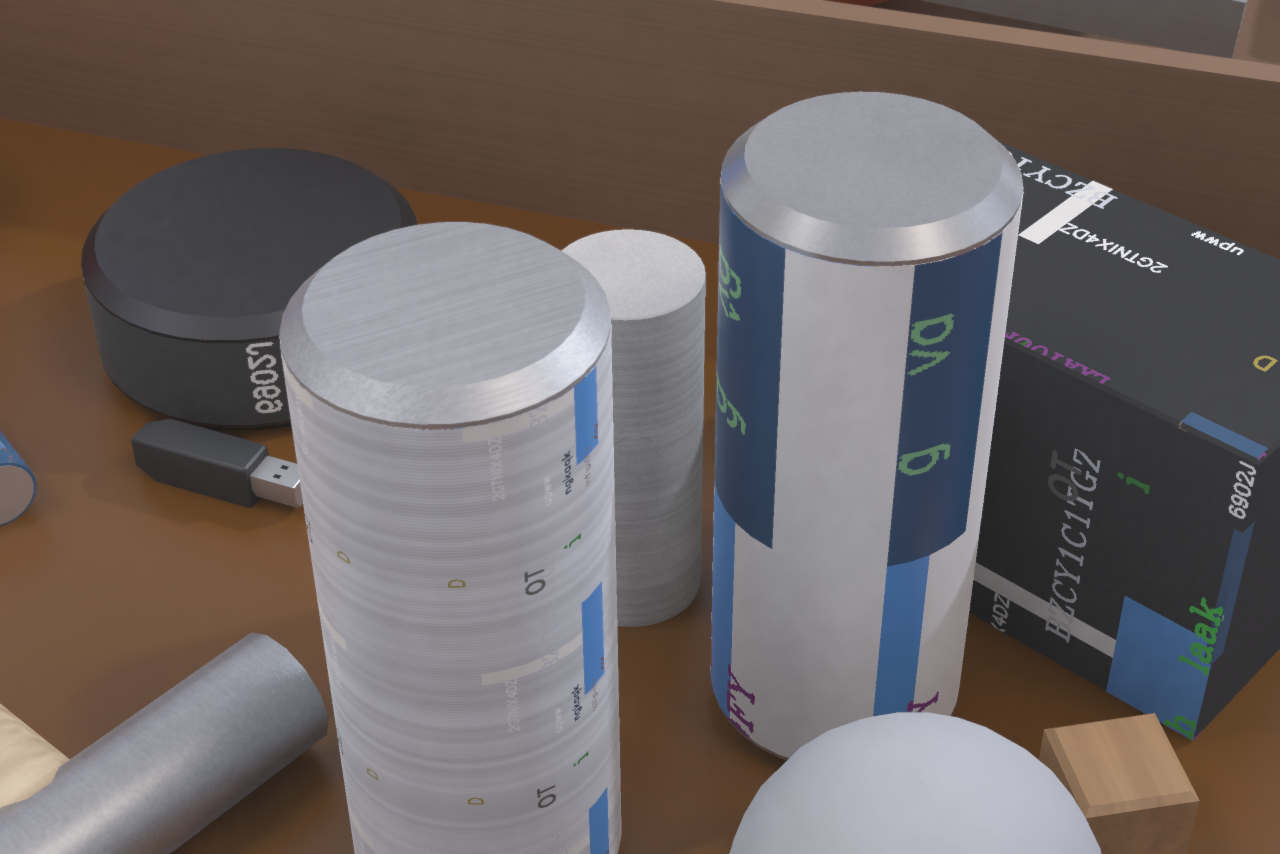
Question: Estimate the camera's range to the can at x=463, y=537. Roughly is fine. Use a full sentence.
Answer: Relative to the camera, the can at x=463, y=537 sits at a depth of 32 cm.

Question: Which of these two is further from the camera: the plug at x=214, y=464, the cube at x=1125, y=783? Use a full sentence.
Answer: In this photo, of the plug at x=214, y=464 and the cube at x=1125, y=783, the more distant one is the plug.

Question: what depth is the point at x=394, y=717 at
Roughly is fine. Use a full sentence.
Answer: From the lens, the point at x=394, y=717 is about 35 cm away.

Question: the depth at the point at x=1067, y=573? Roughly is fine. Use a full sentence.
Answer: The scene depth at the point at x=1067, y=573 is 43 cm.

Question: Say whether the point at x=991, y=110 is located less than 40 cm from the camera that shot this.
Answer: No

Question: how far away is the point at x=546, y=699 from the camera in this shot
Roughly is fine. Use a full sentence.
Answer: Looking through the camera, the point at x=546, y=699 is about 35 cm away.

Question: If I'm looking through this camera, how far away is the point at x=1004, y=20? Roughly is fine. Use a full sentence.
Answer: Measured from the camera, the point at x=1004, y=20 is 67 cm away.

